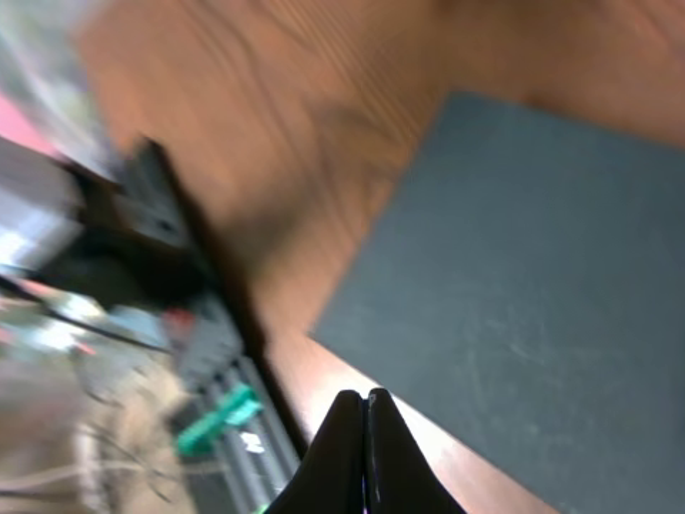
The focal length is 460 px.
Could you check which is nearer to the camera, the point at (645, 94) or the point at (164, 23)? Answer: the point at (645, 94)
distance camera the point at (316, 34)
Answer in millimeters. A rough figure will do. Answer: about 461 mm
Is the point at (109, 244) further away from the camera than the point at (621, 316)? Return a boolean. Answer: true
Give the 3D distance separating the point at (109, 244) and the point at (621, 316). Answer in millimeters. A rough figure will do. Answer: about 349 mm
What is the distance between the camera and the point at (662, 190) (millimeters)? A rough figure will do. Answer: about 284 mm
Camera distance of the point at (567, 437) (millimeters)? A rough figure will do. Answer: about 275 mm
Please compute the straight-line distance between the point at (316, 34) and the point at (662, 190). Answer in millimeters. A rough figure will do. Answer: about 340 mm
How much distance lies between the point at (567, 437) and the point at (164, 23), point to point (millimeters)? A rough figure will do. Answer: about 625 mm
